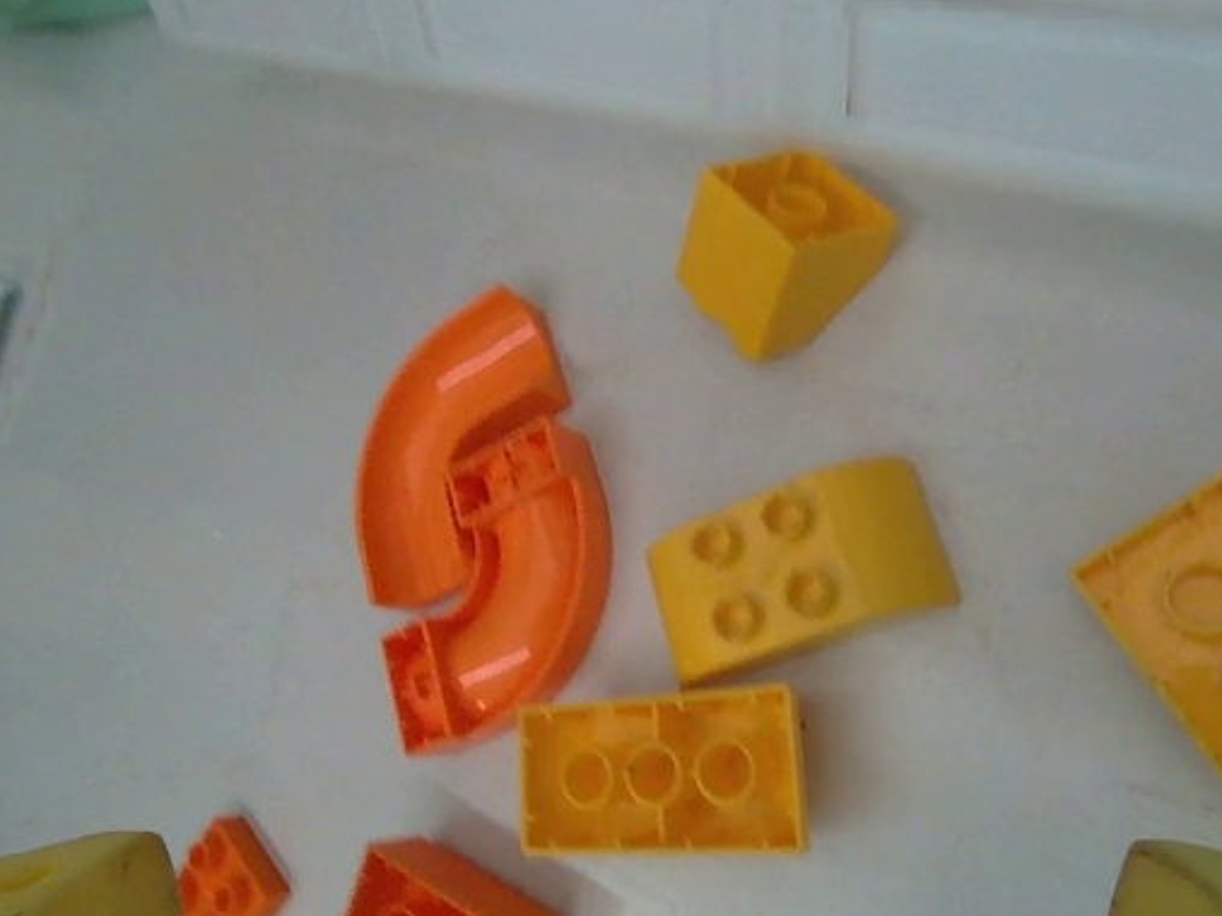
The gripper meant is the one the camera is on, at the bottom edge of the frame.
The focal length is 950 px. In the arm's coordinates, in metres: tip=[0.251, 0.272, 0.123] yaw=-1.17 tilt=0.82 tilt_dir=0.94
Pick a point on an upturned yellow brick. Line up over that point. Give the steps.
Upturned yellow brick: at (664, 772)
Where the gripper would land: (905, 817)
Offset right in the image ≈ -0.044 m
Offset up in the image ≈ 0.008 m
Image right, in the arm's axes = (cos(yaw), sin(yaw)) = (cos(-1.17), sin(-1.17)) = (0.390, -0.921)
Image up, in the arm's axes = (-sin(yaw), cos(yaw)) = (0.921, 0.390)
Move = offset right * image right + offset up * image up = -0.044 * (0.390, -0.921) + 0.008 * (0.921, 0.390) = (-0.010, 0.044) m
Target = tip + move = (0.251, 0.272) + (-0.010, 0.044) = (0.241, 0.316) m
Distance to move = sqrt((-0.010)^2 + 0.044^2) = 0.045 m
Lined up before moving (within 0.02 m)? 0.045 >= 0.02, so no
